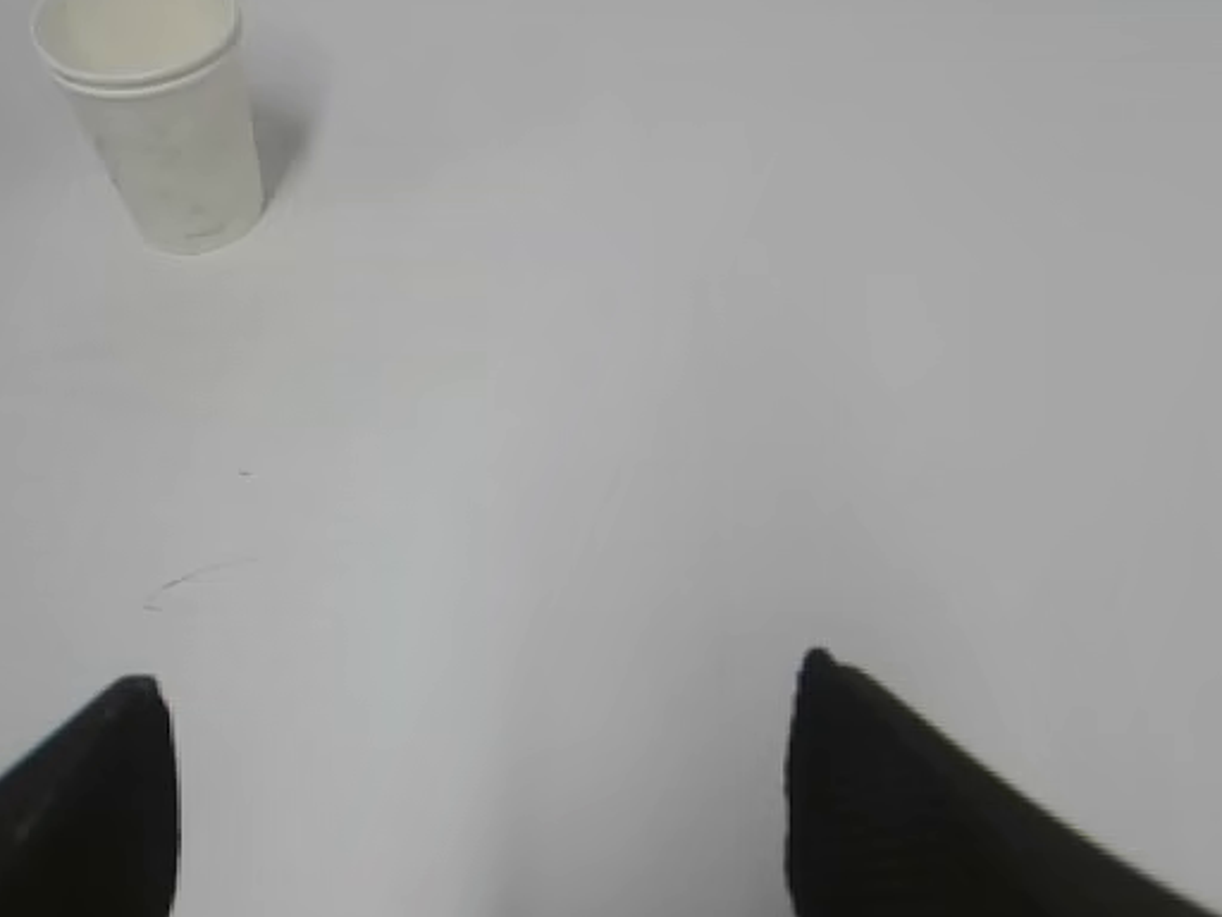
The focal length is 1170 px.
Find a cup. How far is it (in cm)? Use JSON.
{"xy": [134, 41], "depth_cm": 44.6}
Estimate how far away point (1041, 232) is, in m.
0.45
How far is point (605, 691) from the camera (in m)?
0.35
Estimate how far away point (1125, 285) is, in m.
0.43
